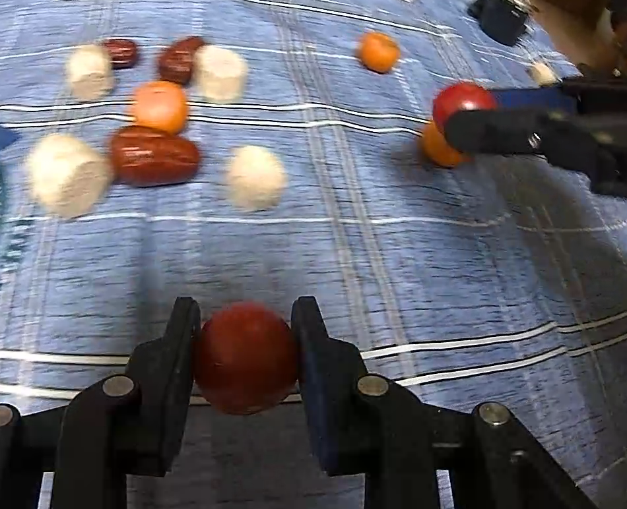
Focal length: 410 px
(1) What distance is pixel (467,20) from the camera at?
Solution: 41.4 centimeters.
(2) camera to pixel (223,278) distance pls
Solution: 17.0 centimeters.
(3) Measure the straight-line distance from pixel (467,20) to pixel (223,278).
Solution: 44.4 centimeters.
(4) How far off is pixel (125,299) from whoever took this picture?
Solution: 15.2 centimeters.
(5) Which sits in front relative to the camera, pixel (165,31) or pixel (154,233)?
Solution: Pixel (154,233).
(6) is pixel (261,308) closer than 22 centimeters to the camera
Solution: Yes.
